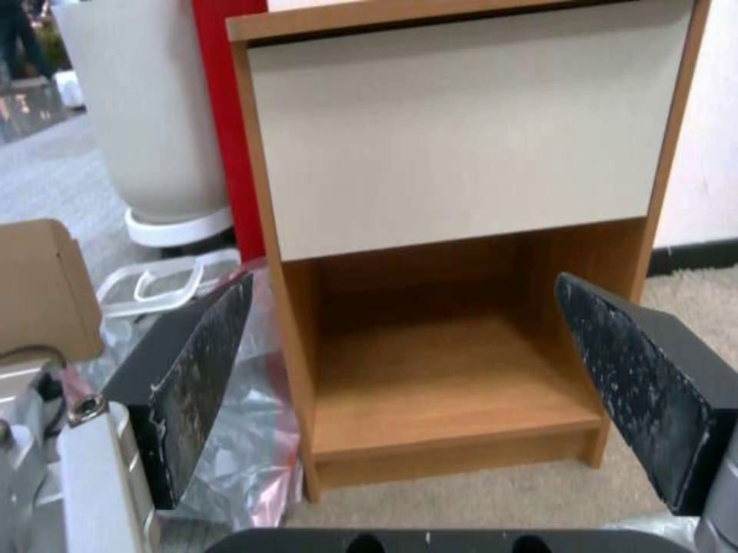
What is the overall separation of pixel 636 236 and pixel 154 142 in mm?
899

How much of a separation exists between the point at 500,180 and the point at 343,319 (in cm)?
36.5

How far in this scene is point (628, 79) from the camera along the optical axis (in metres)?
0.318

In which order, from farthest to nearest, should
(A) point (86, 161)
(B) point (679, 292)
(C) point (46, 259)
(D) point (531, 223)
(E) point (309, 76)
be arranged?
1. (A) point (86, 161)
2. (B) point (679, 292)
3. (C) point (46, 259)
4. (D) point (531, 223)
5. (E) point (309, 76)

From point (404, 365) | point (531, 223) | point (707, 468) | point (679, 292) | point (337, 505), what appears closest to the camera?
point (707, 468)

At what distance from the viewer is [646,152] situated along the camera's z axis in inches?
13.54

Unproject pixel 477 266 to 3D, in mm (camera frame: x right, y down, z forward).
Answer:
(202, -14, 705)

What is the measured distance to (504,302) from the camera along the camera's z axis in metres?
0.649

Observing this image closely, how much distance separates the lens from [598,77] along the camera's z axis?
31.7cm

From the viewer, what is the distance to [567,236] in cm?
51.1

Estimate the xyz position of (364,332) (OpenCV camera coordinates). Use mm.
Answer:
(-9, 70, 621)

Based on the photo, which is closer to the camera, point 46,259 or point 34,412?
point 34,412

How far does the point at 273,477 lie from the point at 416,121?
0.275m

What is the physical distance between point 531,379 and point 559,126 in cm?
28.5

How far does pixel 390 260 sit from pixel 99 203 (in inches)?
48.39

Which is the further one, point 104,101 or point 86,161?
point 86,161

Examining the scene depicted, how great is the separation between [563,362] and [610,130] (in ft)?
0.938

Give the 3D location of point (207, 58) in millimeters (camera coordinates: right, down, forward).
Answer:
(-317, -318, 728)

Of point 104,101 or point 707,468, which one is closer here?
point 707,468

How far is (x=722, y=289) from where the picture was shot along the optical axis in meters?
0.753

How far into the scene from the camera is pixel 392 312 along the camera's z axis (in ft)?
2.142

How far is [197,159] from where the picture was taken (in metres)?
0.876

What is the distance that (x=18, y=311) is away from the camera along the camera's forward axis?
695mm
